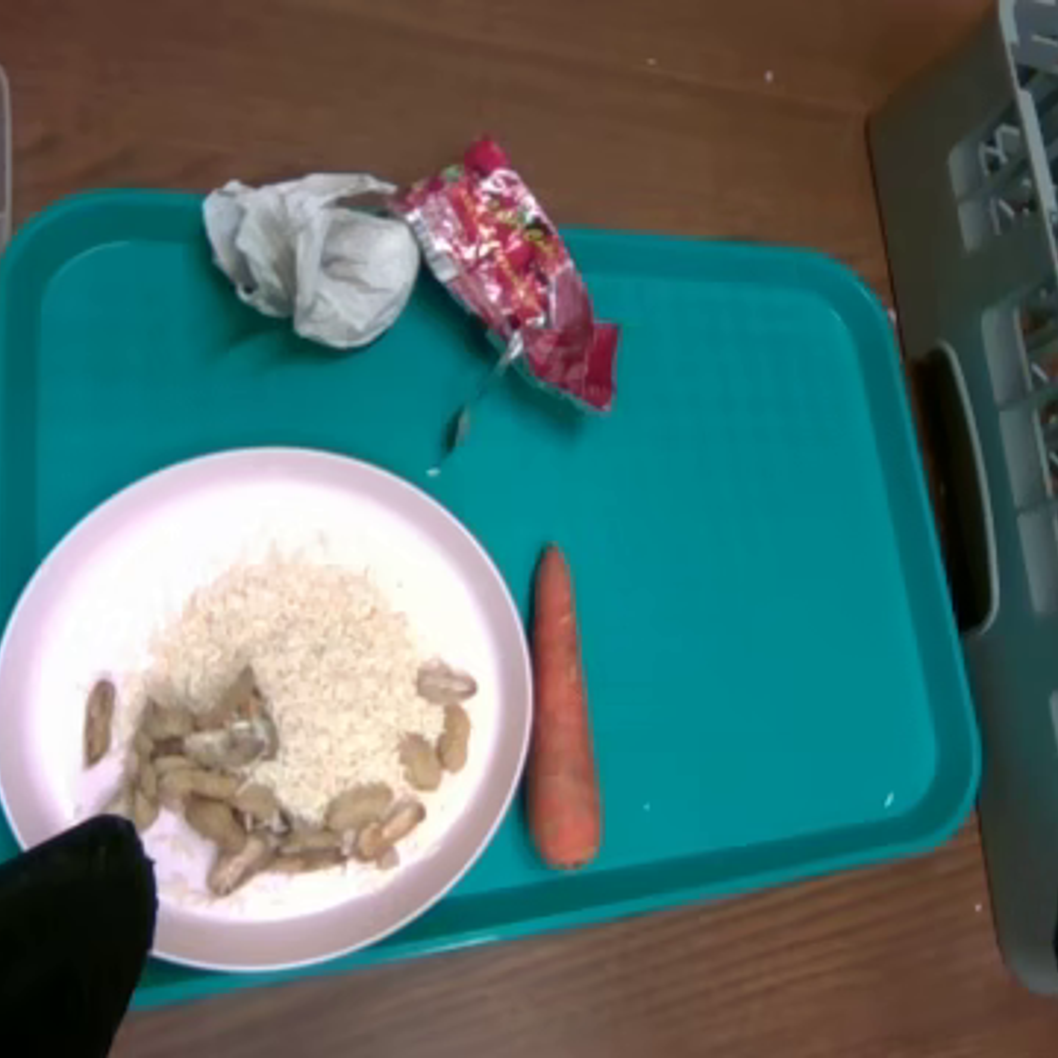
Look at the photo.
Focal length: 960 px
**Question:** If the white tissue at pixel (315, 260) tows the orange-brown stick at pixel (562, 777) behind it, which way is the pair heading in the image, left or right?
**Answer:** Left

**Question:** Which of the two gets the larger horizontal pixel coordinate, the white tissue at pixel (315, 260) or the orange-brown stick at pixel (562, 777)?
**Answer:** The orange-brown stick

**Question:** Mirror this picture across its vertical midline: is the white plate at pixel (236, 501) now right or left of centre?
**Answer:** Right

